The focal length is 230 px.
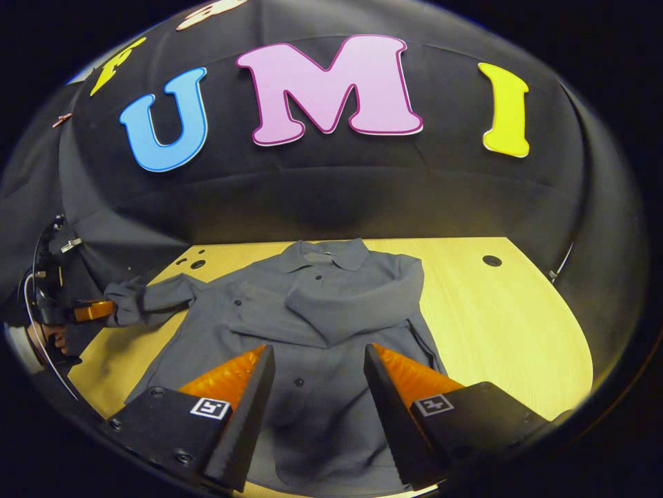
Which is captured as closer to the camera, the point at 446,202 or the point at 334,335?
the point at 334,335

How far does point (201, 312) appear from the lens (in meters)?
0.39

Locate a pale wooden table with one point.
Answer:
[514, 332]

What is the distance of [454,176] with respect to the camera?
1.502ft

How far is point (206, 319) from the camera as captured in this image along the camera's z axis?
36.4 cm

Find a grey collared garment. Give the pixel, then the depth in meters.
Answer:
(315, 325), 0.319 meters

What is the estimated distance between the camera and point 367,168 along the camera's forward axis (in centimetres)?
47.2

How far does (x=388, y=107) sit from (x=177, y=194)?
62.0cm

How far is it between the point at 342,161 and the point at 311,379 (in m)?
0.48

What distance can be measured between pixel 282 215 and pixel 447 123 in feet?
1.62

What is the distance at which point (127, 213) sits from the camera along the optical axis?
0.57 metres

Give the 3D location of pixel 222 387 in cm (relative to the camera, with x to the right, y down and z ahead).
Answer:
(-5.4, 8.0, 8.2)

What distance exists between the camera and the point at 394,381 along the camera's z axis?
0.311 feet

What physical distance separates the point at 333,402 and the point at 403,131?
1.817 feet

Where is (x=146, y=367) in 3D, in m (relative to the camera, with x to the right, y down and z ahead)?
(-0.354, 0.261, 0.254)

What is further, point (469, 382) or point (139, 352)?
point (139, 352)

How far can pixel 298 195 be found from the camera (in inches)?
21.17

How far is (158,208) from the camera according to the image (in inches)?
22.16

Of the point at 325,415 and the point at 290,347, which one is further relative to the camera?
the point at 290,347
